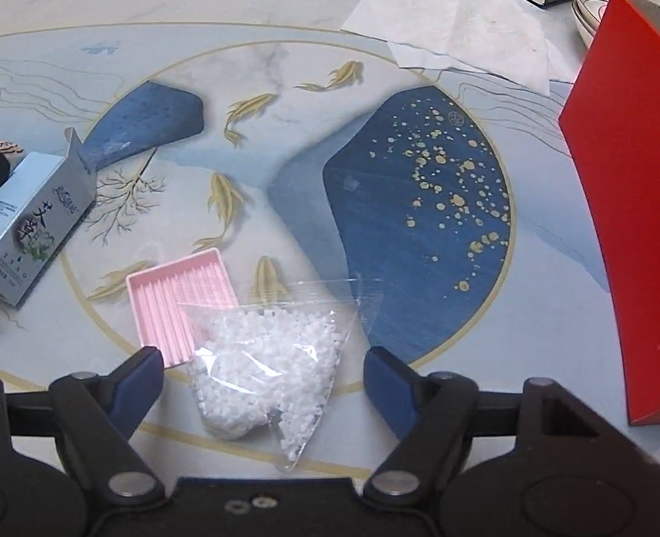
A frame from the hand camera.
Query: Along the viewing direction, how far away is pixel x=576, y=114? No need to be exact.
Result: Roughly 25 cm.
Query: How far away does pixel x=194, y=138 sit from the point where this was shot? No need to be exact.
Result: Roughly 24 cm.
Query: I'd like to know which is nearer the camera: pixel x=259, y=147 or pixel x=171, y=339.
Result: Pixel x=171, y=339.
Query: Okay, pixel x=212, y=367 versus pixel x=586, y=352: which one's closer to the camera?
Result: Pixel x=212, y=367.
Query: Estimate the camera's range to pixel x=301, y=131. No need to be exact.
Result: Roughly 24 cm.
